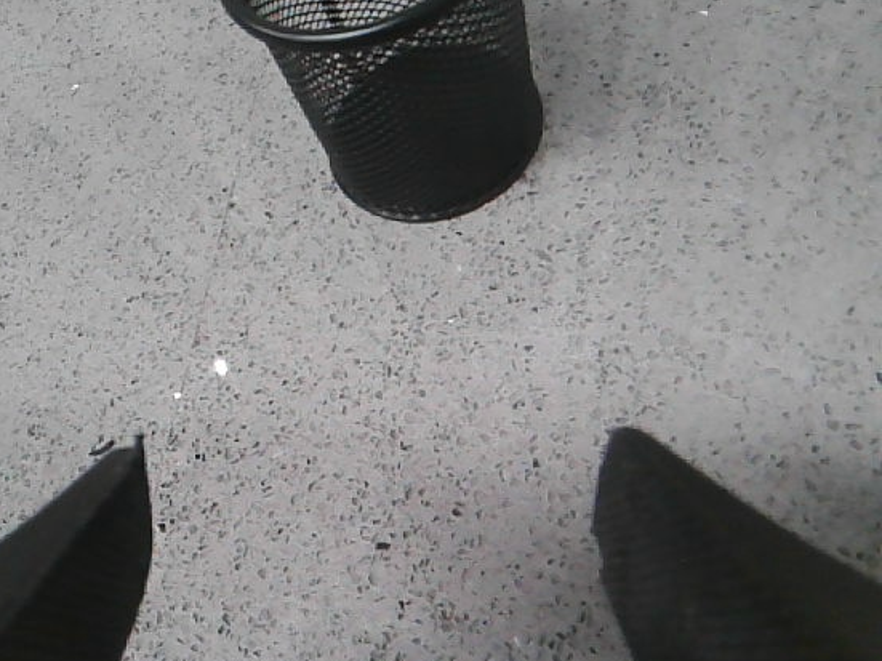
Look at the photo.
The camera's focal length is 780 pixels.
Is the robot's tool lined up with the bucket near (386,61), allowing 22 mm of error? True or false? False
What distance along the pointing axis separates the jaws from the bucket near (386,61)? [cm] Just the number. 12.1
